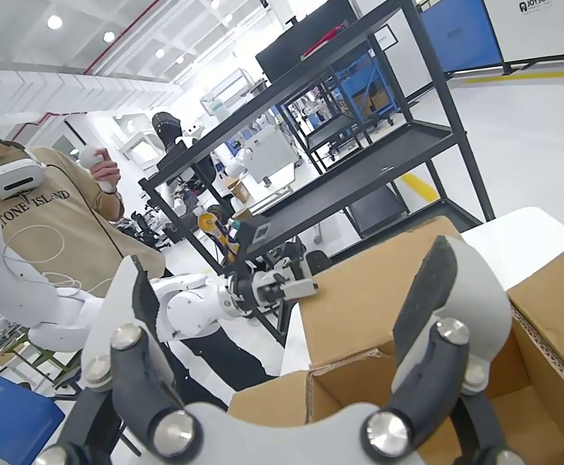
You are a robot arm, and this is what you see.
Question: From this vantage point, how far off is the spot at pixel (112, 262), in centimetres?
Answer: 80.2 centimetres.

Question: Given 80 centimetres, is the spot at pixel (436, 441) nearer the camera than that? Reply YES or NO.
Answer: YES.

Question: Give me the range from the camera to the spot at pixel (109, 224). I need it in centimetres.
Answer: 87.2 centimetres.

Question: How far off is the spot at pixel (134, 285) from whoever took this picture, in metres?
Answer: 0.103 metres.

